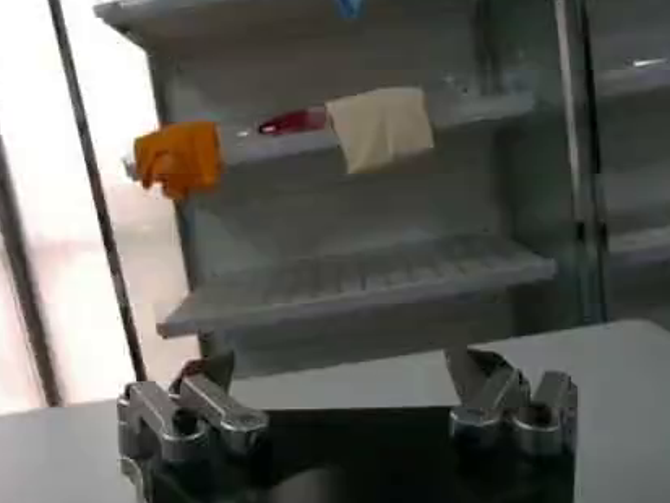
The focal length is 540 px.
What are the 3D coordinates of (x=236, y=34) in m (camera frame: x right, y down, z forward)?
(-0.268, -0.585, 1.444)

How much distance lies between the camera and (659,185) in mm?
1501

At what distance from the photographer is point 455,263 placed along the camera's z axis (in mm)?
1310

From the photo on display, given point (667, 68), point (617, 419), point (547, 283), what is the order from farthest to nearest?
1. point (547, 283)
2. point (667, 68)
3. point (617, 419)

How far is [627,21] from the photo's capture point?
1.436 metres

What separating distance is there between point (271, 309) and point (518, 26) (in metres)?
0.842

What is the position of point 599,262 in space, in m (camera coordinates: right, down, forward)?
(0.527, 0.021, 1.071)

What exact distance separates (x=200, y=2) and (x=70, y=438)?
0.956 meters

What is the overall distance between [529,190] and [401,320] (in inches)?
20.07

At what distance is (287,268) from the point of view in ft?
4.992

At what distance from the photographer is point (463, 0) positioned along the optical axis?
4.767ft

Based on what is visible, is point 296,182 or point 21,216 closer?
point 296,182

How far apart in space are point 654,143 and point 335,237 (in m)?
0.927

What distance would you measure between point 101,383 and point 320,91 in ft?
4.279

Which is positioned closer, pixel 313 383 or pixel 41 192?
pixel 313 383

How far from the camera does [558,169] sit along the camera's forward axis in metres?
1.114

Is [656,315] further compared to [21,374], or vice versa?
[21,374]

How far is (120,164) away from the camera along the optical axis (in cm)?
176.0

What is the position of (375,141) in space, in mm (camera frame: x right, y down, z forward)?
(86, -234, 1149)

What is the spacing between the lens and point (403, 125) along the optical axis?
1.144 m

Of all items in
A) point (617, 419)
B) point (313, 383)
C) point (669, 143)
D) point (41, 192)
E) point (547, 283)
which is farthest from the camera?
point (41, 192)

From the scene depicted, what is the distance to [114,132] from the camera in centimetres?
175.3

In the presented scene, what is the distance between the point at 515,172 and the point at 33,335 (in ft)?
5.605
